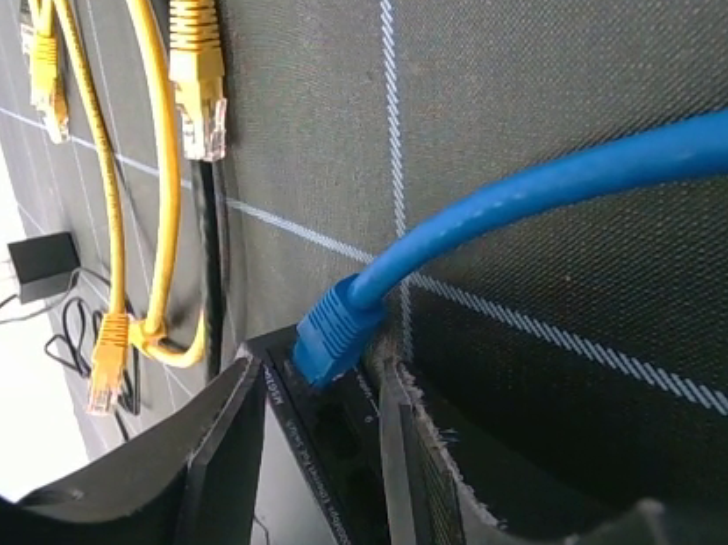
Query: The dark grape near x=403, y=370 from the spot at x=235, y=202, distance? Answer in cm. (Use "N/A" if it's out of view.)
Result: N/A
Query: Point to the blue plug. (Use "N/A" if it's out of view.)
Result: x=335, y=335
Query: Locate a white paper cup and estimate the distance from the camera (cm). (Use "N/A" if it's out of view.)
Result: N/A
